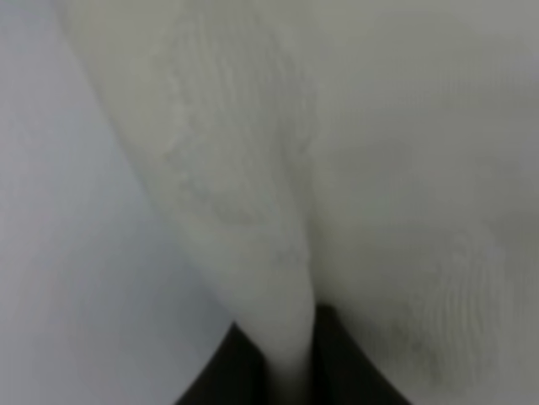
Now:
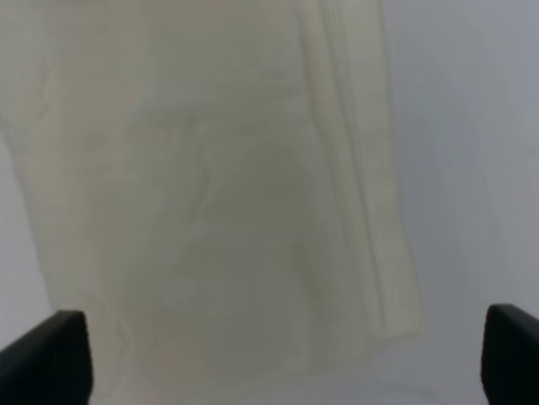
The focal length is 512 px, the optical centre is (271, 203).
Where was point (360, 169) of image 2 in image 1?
out of view
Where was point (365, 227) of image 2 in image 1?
out of view
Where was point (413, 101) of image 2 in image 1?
out of view
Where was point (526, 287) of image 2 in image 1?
out of view
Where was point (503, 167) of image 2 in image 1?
out of view
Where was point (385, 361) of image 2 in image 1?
out of view
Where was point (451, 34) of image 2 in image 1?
out of view
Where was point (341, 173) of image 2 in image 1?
out of view
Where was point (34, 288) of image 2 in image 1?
[21, 176]
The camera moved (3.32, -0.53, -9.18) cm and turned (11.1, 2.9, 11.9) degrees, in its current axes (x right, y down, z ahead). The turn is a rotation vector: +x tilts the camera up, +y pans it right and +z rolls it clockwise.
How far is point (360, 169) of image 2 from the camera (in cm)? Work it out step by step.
Same point in image 1: out of view, so can't triangulate
Depth by eye ≈ 21.0 cm
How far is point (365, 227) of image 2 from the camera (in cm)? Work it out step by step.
Same point in image 1: out of view, so can't triangulate
Depth by eye ≈ 21.3 cm
